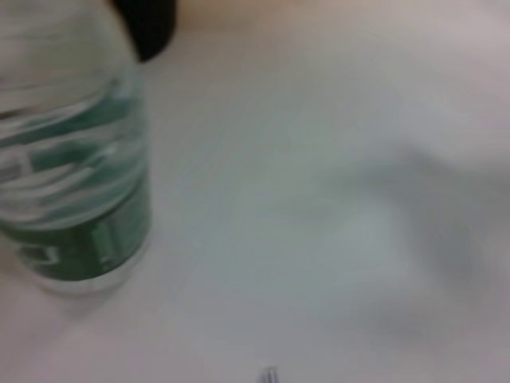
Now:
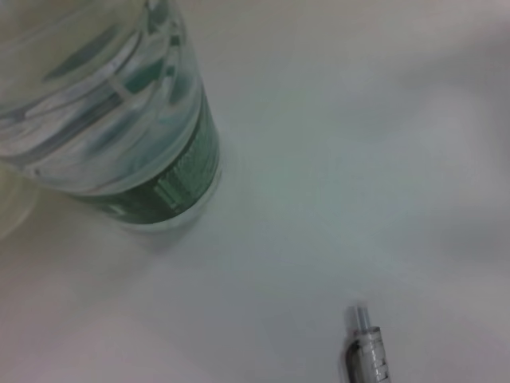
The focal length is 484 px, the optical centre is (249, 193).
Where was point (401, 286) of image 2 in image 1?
[307, 353]
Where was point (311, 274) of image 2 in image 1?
[226, 340]
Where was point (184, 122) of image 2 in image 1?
[128, 170]
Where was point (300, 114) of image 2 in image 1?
[222, 196]
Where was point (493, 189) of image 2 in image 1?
[382, 269]
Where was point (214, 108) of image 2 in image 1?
[145, 186]
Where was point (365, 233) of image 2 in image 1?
[276, 302]
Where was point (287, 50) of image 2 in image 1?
[213, 144]
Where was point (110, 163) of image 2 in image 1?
[61, 192]
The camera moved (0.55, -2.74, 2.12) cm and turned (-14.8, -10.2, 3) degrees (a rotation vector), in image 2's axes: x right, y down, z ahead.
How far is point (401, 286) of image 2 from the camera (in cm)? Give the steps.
Match in image 1: (307, 353)
Lens distortion: small
Corrected for the turn = (307, 353) rotated by (14.8, 10.2, -3) degrees = (398, 220)
Parallax in y = 220 − 286 = -66 px
Pixels from centre = 220 − 193 = 27 px
Depth = (focal length × move down − pixels from centre × move ahead) ÷ parallax = (484 × (-2.74) − 27 × 2.12) ÷ (-66) = (-1326.16 − 57.24) ÷ (-66) = -1383.4 ÷ (-66) = 21.0 cm
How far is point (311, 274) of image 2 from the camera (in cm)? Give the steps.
Match in image 1: (226, 340)
Lens distortion: small
Corrected for the turn = (226, 340) rotated by (14.8, 10.2, -3) degrees = (316, 210)
Parallax in y = 210 − 274 = -64 px
Pixels from centre = 210 − 193 = 17 px
Depth = (focal length × move down − pixels from centre × move ahead) ÷ parallax = (484 × (-2.74) − 17 × 2.12) ÷ (-64) = (-1326.16 − 36.04) ÷ (-64) = -1362.2 ÷ (-64) = 21.3 cm
